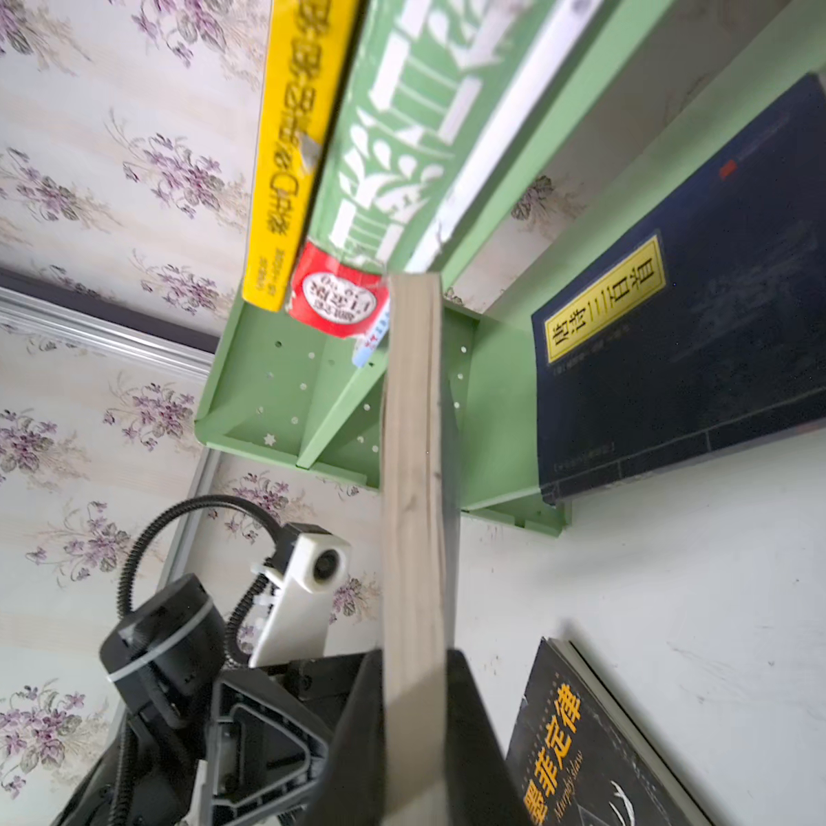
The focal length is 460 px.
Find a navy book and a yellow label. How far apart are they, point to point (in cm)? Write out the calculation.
Navy book: at (742, 325), depth: about 19.6 cm
Yellow label: at (637, 277), depth: about 26.1 cm
Gap in the image plane: about 3.8 cm
Depth gap = 26.1 - 19.6 = 6.5 cm
Total distance = sqrt(gap in the image plane^2 + depth gap^2) = sqrt(3.8^2 + 6.5^2) = 7.5 cm
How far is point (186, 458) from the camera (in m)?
0.822
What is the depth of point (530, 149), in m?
0.095
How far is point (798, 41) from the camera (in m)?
0.215
